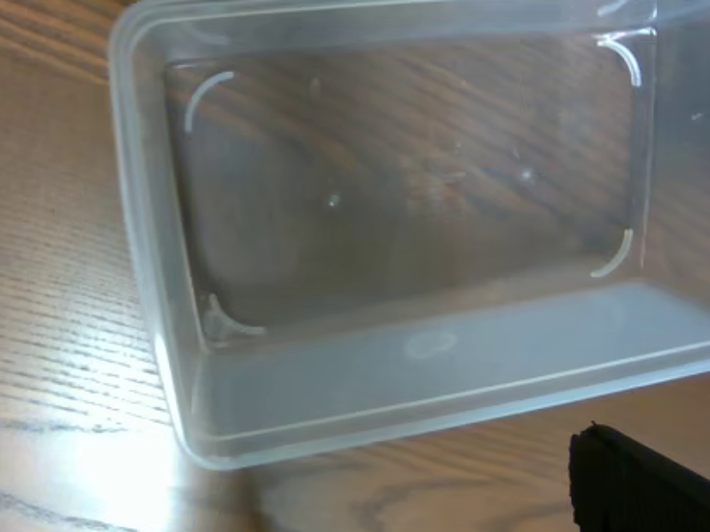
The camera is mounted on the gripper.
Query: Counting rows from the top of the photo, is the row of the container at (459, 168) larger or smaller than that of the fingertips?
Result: smaller
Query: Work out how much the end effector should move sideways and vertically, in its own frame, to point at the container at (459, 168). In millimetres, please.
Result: 95 mm to the right / 29 mm down
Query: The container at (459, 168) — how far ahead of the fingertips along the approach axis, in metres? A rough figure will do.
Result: ~0.26 m
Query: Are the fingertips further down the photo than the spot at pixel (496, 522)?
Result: no
